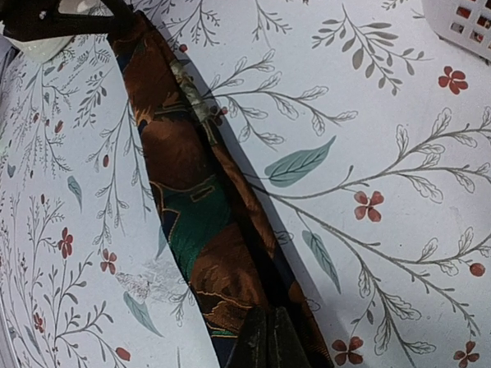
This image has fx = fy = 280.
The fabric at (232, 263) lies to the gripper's left.
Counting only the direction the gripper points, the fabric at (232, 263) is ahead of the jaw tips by 2.1 centimeters.
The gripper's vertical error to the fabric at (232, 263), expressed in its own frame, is 0.9 centimeters up.
